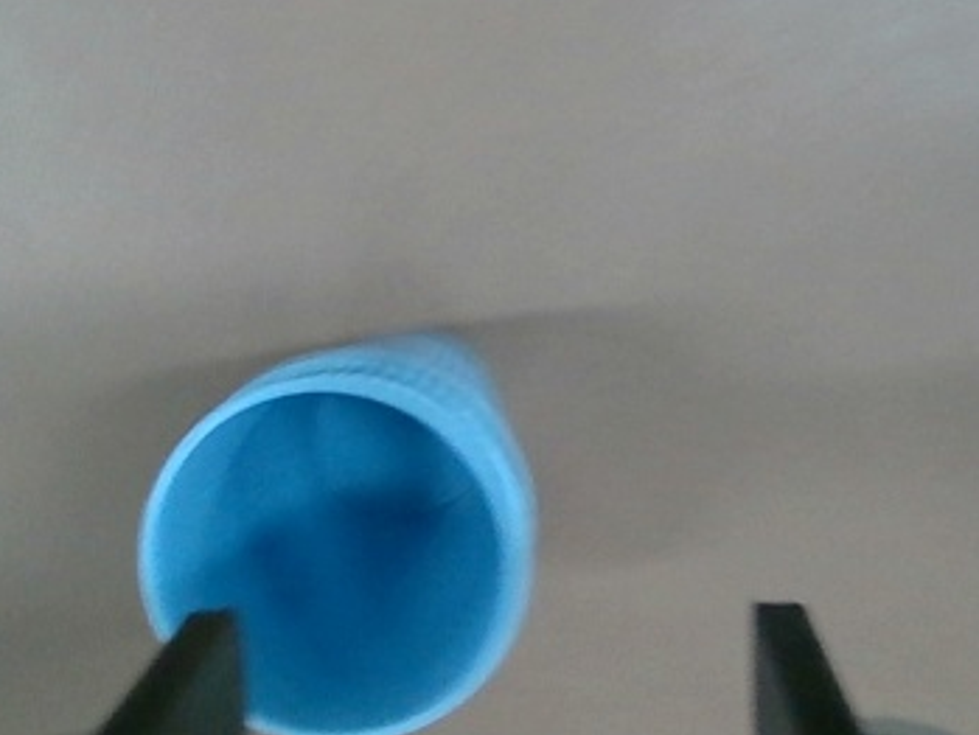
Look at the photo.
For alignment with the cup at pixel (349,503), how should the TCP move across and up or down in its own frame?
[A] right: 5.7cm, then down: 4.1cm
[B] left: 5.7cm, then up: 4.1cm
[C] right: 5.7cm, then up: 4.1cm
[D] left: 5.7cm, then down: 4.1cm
D
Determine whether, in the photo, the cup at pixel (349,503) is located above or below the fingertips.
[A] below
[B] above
B
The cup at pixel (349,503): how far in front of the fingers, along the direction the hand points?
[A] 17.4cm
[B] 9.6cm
A
